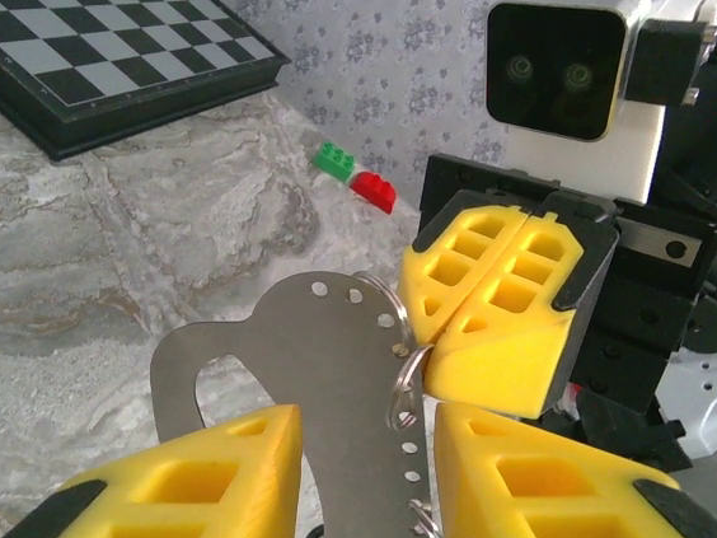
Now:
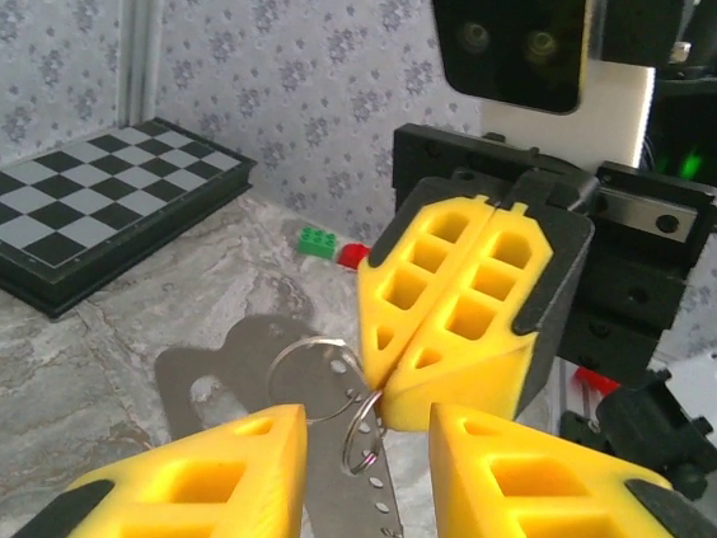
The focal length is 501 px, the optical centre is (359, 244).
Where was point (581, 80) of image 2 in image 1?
moved
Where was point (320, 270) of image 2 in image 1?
[333, 190]
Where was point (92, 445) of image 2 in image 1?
[79, 303]
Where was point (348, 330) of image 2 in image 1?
[351, 256]
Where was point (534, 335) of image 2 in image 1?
moved
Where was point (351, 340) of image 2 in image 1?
[351, 267]
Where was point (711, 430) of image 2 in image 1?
[683, 434]
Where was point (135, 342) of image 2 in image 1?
[137, 210]
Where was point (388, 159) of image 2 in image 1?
[425, 97]
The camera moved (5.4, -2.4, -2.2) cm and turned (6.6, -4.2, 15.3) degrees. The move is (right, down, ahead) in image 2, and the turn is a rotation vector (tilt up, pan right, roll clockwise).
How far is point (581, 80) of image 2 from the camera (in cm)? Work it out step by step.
In image 1: it moved, so can't triangulate
Depth by eye ≈ 12.8 cm
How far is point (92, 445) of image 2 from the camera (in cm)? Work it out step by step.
In image 1: (79, 303)
Lens distortion: small
Without the rotation = (79, 303) rotated by (-6.6, 4.2, -15.3) degrees = (150, 426)
Disparity in x = 150 − 92 = 58 px
Pixels from centre = 150 − 359 = -209 px
Depth = (focal length × move right − pixels from centre × move ahead) ÷ disparity = (501 × 5.4 − (-209) × (-2.2)) ÷ 58 = (2705.4 − 459.8) ÷ 58 = 2245.6 ÷ 58 = 38.7 cm
